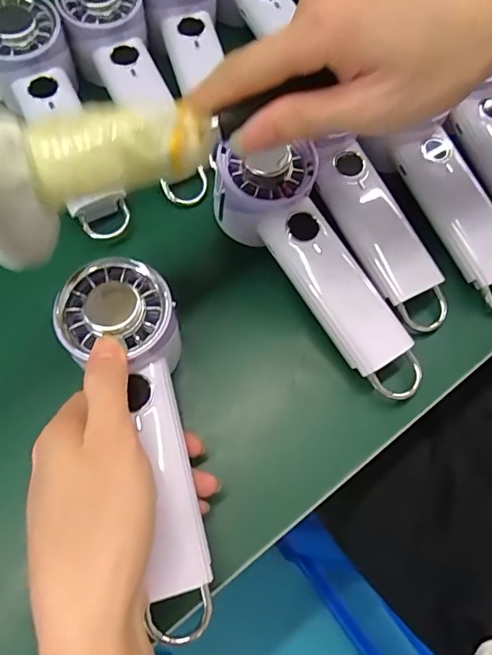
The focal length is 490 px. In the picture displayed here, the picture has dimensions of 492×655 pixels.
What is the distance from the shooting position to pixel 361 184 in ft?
1.069

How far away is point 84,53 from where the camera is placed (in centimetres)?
37.7

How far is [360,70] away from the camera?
8.06 inches

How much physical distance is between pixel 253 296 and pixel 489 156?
197 millimetres

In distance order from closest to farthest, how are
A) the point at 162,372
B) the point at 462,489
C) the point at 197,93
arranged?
the point at 197,93
the point at 162,372
the point at 462,489

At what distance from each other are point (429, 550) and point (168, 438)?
0.811 feet

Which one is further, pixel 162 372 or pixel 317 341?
pixel 317 341

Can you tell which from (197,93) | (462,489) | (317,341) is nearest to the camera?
(197,93)

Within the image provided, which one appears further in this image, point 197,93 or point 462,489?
point 462,489

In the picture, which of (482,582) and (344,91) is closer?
(344,91)

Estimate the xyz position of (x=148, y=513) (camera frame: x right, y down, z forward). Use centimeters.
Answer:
(-3.9, 7.5, 19.8)

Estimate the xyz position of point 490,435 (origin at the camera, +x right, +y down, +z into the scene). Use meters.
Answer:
(0.196, 0.086, 0.391)

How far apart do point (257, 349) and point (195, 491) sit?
0.103 metres

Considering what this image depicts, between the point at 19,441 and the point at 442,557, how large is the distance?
0.655 m

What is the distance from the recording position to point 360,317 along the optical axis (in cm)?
29.9

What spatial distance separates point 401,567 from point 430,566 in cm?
2.2

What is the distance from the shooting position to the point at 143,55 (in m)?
0.370

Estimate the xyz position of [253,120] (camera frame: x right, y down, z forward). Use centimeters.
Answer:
(0.4, -9.4, 22.2)

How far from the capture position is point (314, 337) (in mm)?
319

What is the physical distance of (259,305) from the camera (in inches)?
12.93

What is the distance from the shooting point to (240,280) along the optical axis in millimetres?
336

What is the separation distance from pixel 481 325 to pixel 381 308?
0.085m

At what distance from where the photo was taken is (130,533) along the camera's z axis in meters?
0.191
